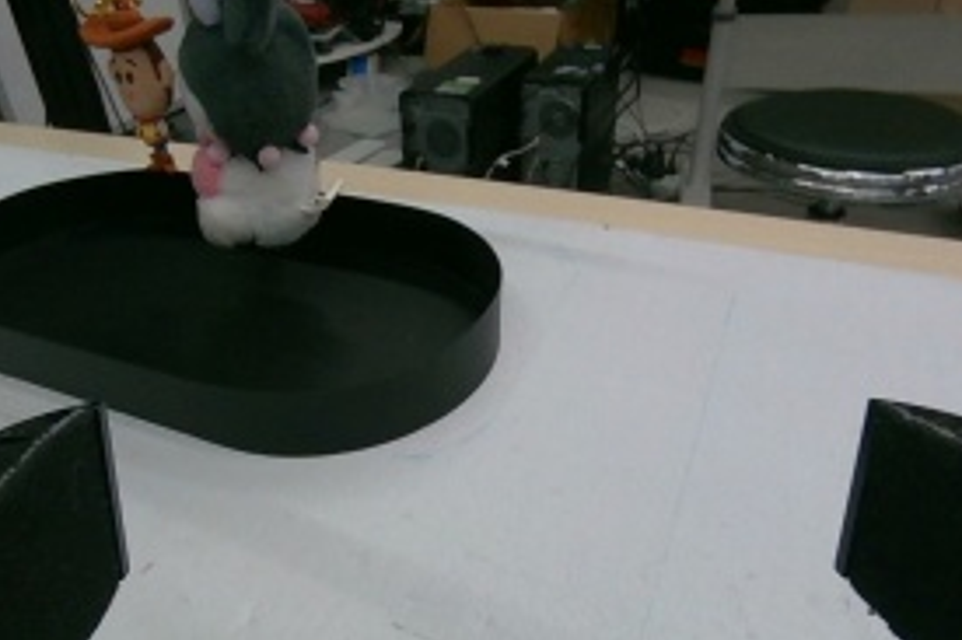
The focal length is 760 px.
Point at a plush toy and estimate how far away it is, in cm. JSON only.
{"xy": [246, 61], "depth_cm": 28.8}
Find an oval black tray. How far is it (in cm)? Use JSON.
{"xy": [302, 347], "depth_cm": 33.1}
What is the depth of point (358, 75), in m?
2.717
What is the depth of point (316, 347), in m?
0.330
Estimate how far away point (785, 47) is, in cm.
169.2
